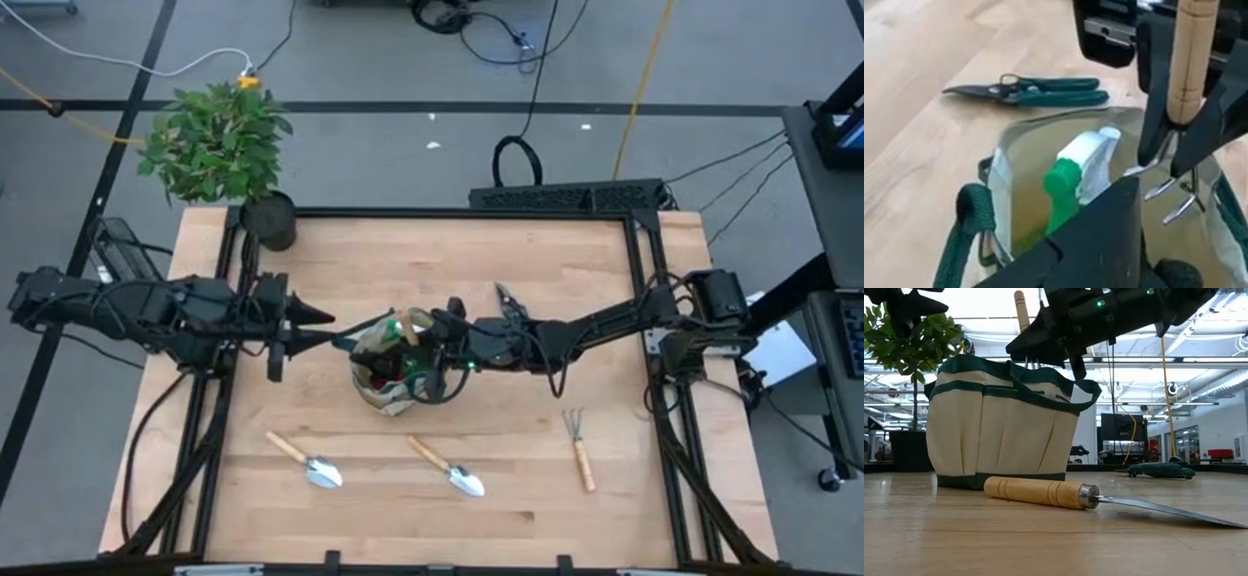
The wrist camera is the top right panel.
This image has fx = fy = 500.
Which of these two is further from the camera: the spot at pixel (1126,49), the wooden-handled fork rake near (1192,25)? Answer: The spot at pixel (1126,49).
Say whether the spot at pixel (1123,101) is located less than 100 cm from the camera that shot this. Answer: Yes.
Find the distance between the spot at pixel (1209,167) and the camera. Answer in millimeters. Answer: 293 mm.
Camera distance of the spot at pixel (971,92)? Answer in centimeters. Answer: 51.3 cm.
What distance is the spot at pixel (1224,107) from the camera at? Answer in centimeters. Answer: 22.8 cm.
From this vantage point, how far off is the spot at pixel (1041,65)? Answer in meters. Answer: 0.581 m.
